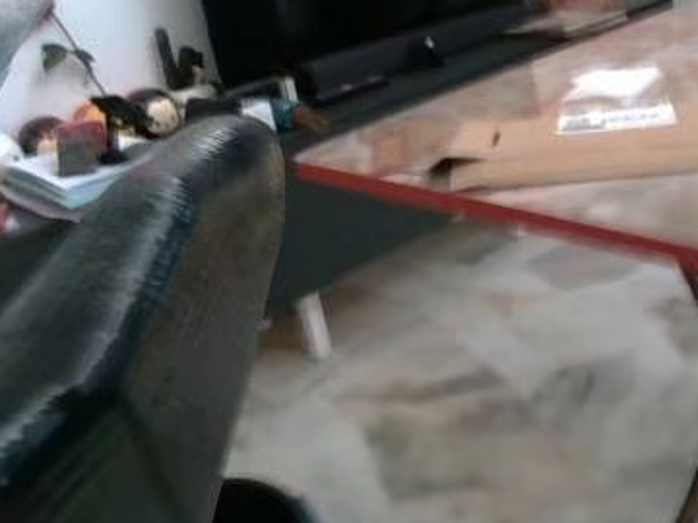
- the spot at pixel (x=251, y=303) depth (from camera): 3.4 inches
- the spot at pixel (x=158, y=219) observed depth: 2.8 inches
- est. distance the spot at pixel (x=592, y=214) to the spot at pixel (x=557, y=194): 1.8 inches
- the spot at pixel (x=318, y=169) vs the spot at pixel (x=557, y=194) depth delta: 7.8 inches
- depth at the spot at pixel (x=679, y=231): 17.9 inches
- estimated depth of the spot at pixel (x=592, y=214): 19.9 inches
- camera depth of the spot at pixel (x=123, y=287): 2.6 inches
